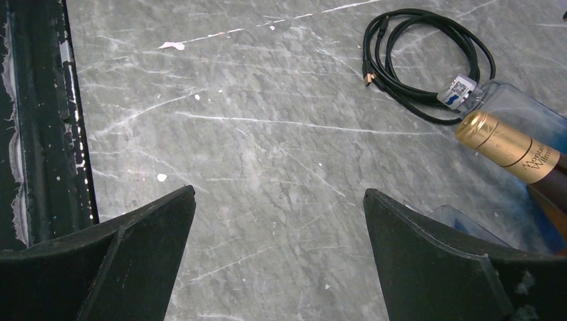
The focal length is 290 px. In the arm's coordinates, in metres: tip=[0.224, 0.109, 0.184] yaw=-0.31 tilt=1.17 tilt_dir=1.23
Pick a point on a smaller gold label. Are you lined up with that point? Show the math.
Smaller gold label: pixel (536, 164)
Going straight down, the gripper lands at: (271, 224)
Error right in the image ≈ 0.187 m
Error up in the image ≈ 0.030 m
Image right, in the arm's axes = (cos(yaw), sin(yaw)) = (cos(-0.31), sin(-0.31)) = (0.952, -0.305)
Image up, in the arm's axes = (-sin(yaw), cos(yaw)) = (0.305, 0.952)
Move = error right × image right + error up × image up = 0.187 × (0.952, -0.305) + 0.030 × (0.305, 0.952) = (0.187, -0.028) m
Goal = tip + move = (0.224, 0.109) + (0.187, -0.028) = (0.411, 0.081) m
Distance to move = √(0.187² + (-0.028)²) = 0.189 m
Lined up (within 0.02 m)? 0.189 ≥ 0.02, so no
